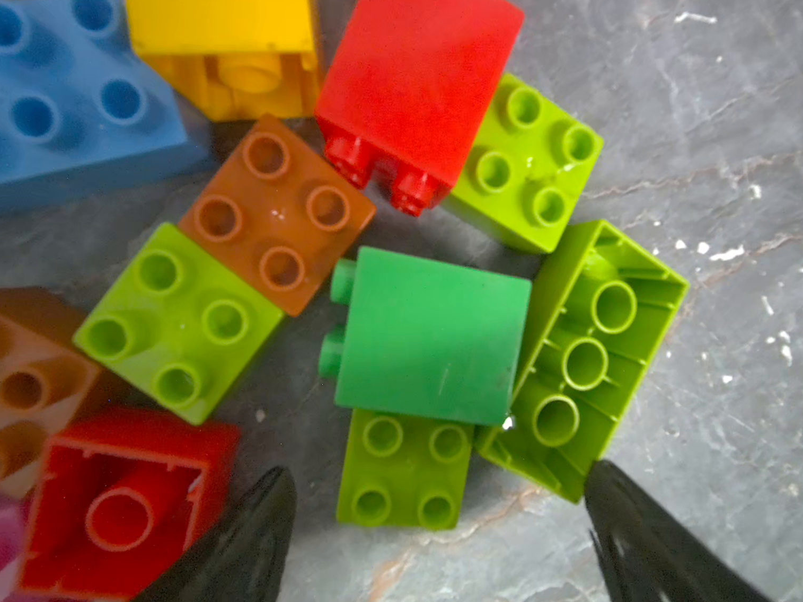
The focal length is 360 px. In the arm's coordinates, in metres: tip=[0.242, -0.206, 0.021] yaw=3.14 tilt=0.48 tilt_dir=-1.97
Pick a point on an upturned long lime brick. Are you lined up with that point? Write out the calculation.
Upturned long lime brick: pixel (591, 353)
Spot straight below the gripper: (436, 489)
Gap right in the picture ≈ 0.041 m
Gap up in the picture ≈ 0.034 m
Picture right, in the arm's axes = (cos(yaw), sin(yaw)) = (cos(3.14), sin(3.14)) = (-1.000, 0.002)
Picture up, in the arm's axes = (-sin(yaw), cos(yaw)) = (-0.002, -1.000)
Move = gap right · picture right + gap up · picture up = 0.041 · (-1.000, 0.002) + 0.034 · (-0.002, -1.000) = (-0.041, -0.034) m
New position = tip + move = (0.242, -0.206) + (-0.041, -0.034) = (0.201, -0.240) m
Distance to move = √((-0.041)² + (-0.034)²) = 0.053 m
Lined up (within 0.02 m)? 0.053 ≥ 0.02, so no
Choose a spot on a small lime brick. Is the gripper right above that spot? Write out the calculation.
Small lime brick: pixel (403, 471)
Spot straight below the gripper: (436, 489)
Gap right in the picture ≈ -0.010 m
Gap up in the picture ≈ 0.009 m
Picture right, in the arm's axes = (cos(yaw), sin(yaw)) = (cos(3.14), sin(3.14)) = (-1.000, 0.002)
Picture up, in the arm's axes = (-sin(yaw), cos(yaw)) = (-0.002, -1.000)
Move = gap right · picture right + gap up · picture up = -0.010 · (-1.000, 0.002) + 0.009 · (-0.002, -1.000) = (0.010, -0.009) m
New position = tip + move = (0.242, -0.206) + (0.010, -0.009) = (0.252, -0.215) m
Distance to move = √(0.010² + (-0.009)²) = 0.013 m
Lined up (within 0.02 m)? 0.013 < 0.02, so yes
